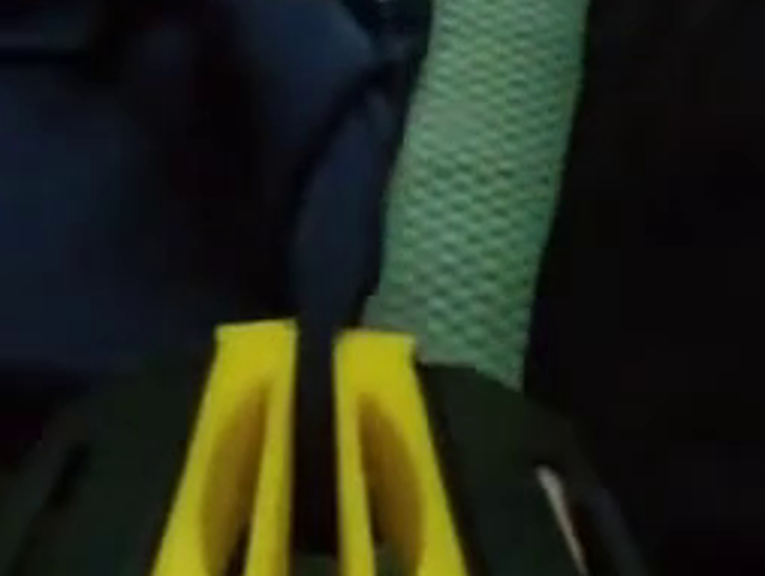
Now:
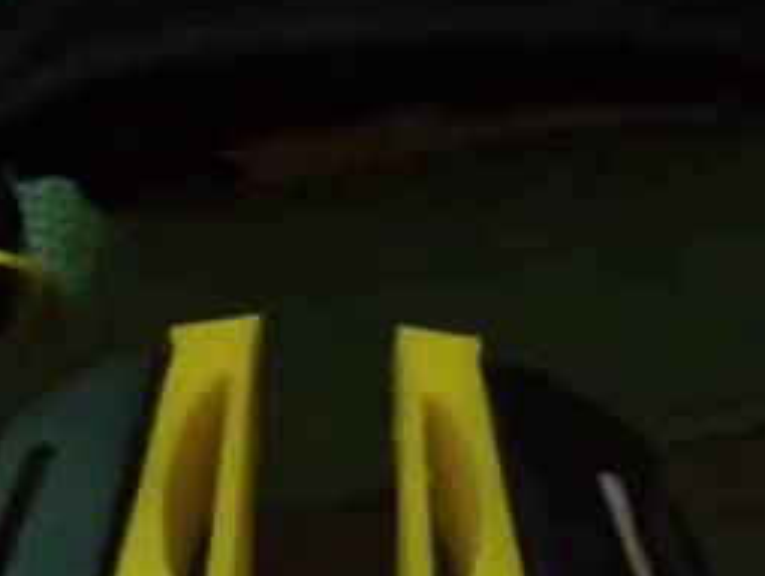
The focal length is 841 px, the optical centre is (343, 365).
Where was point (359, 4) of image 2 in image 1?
out of view
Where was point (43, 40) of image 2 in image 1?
[685, 408]
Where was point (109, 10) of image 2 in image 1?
out of view
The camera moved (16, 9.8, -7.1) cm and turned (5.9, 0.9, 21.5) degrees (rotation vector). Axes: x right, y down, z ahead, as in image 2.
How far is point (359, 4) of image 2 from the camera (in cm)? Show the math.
Match in image 1: out of view, so can't triangulate
Depth by eye ≈ 22.5 cm
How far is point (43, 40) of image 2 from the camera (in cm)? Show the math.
Match in image 1: (685, 408)
Lens distortion: too large to triangulate
Depth by eye ≈ 23.6 cm
